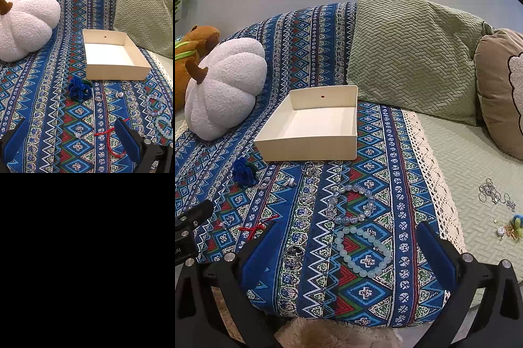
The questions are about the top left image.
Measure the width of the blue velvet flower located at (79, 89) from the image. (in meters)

It's about 0.053 m across.

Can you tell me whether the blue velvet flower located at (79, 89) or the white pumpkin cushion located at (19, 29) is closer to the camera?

The blue velvet flower is the nearer one.

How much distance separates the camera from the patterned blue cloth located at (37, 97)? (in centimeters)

Roughly 23.1 cm.

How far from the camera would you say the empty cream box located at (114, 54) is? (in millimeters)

It's about 317 mm away.

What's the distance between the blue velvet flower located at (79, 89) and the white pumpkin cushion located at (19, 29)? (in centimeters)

Close to 24.3 cm.

